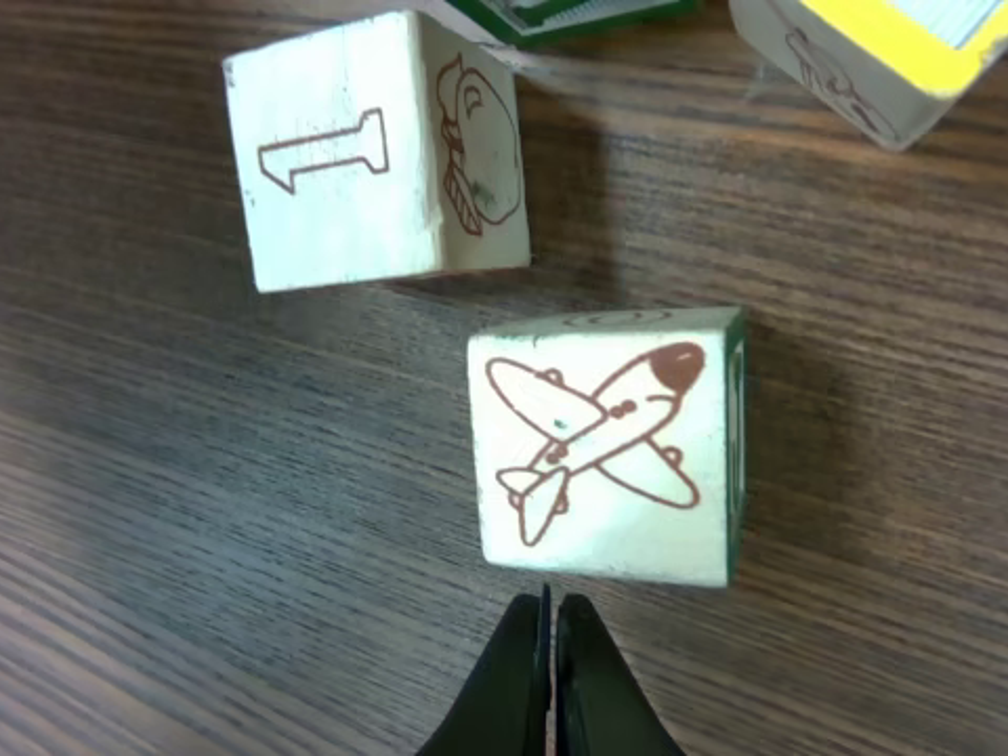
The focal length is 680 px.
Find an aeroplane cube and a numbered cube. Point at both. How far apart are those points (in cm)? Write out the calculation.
Aeroplane cube: at (607, 446), depth ~ 7.7 cm
Numbered cube: at (381, 154), depth ~ 8.0 cm
Gap in the image plane ~ 4.3 cm
Depth gap = 8.0 - 7.7 = 0.3 cm
Straight-line distance = sqrt(gap in the image plane**2 + depth gap**2) = sqrt(4.3**2 + 0.3**2) = 4.3 cm
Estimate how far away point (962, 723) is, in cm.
9.8
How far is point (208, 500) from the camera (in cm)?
14.0
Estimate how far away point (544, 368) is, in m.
0.078
